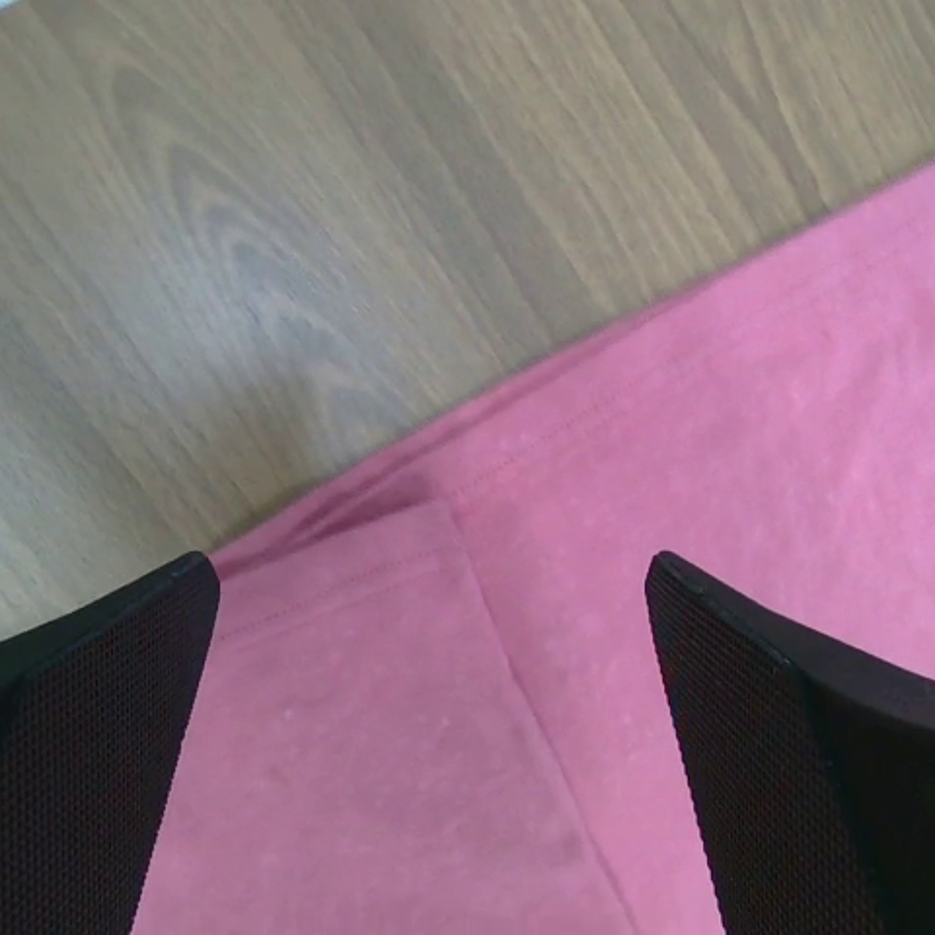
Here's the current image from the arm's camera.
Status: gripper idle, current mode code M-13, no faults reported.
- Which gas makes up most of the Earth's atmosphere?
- Nitrogen makes up most of the Earth's atmosphere.
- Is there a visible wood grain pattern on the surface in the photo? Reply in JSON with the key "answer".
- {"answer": "yes"}
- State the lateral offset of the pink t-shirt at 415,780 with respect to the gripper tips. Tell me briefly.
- Should be 0.6cm to the left.
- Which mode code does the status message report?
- Mode code M-13
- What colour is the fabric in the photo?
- The fabric is pink.
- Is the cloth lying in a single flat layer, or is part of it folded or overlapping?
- Part of the cloth is folded or overlapping.
